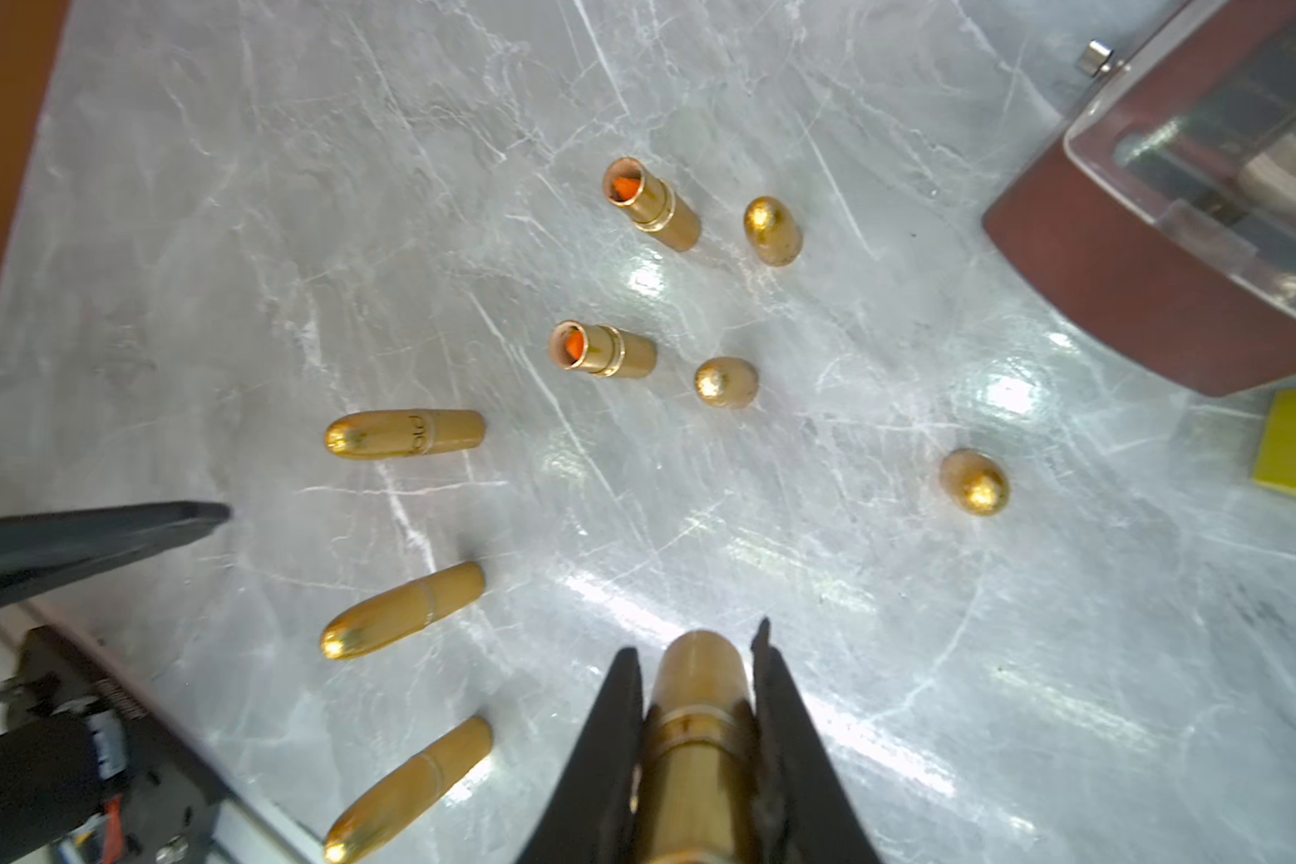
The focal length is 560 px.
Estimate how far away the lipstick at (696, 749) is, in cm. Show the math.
Real size ≈ 1.5 cm
Edge pixels: (643, 749), (757, 749)
Apparent size = 757 - 643 = 114 px
Distance from the camera = focal length * real size / apparent size = 560 * 1.5 / 114 = 7.4 cm
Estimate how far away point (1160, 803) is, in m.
0.180
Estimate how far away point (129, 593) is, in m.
0.354
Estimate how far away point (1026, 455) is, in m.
0.199
